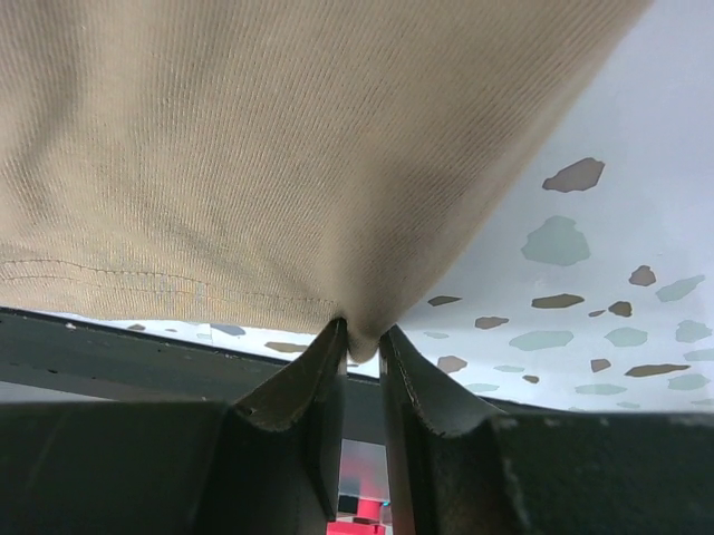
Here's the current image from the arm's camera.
Tell me the distance from the viewpoint to the point at (182, 312).
145 mm.
Tell me the distance from the viewpoint to the point at (251, 176).
92 mm.
Tell me the distance from the viewpoint to the point at (356, 498).
641 mm.
Tell me the distance from the viewpoint to the point at (672, 304).
121 mm.
Tell me the distance from the viewpoint to the point at (289, 35).
65 mm.
Tell me the distance from the viewpoint to the point at (128, 375).
221 mm.
